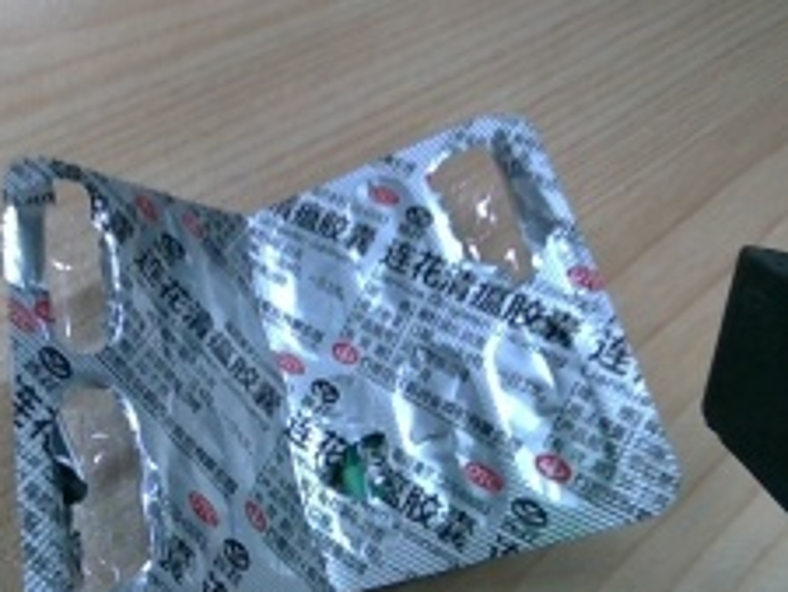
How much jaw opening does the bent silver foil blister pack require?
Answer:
71 mm.
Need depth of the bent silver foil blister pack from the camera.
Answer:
106 mm.
